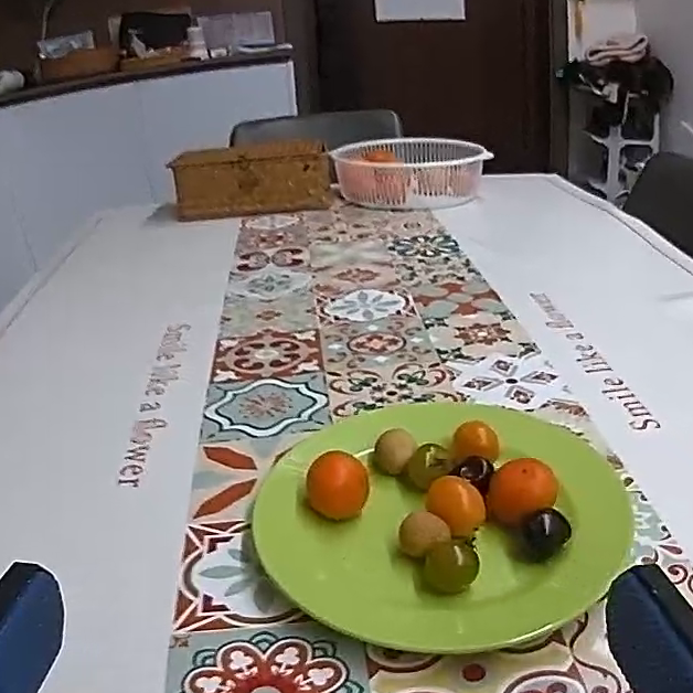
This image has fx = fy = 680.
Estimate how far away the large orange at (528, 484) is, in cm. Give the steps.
Real span ≈ 4.2 cm
Opposite edges: (488, 504), (553, 472)
Span in pixels = sqrt((553 - 488)^2 + (504 - 472)^2) = 72 px
Distance from the camera = focal length * real span / span in pixels = 680 * 4.2 / 72 = 39.7 cm
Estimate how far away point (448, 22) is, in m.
2.202
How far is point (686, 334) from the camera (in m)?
0.594
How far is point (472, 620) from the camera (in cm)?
30.7
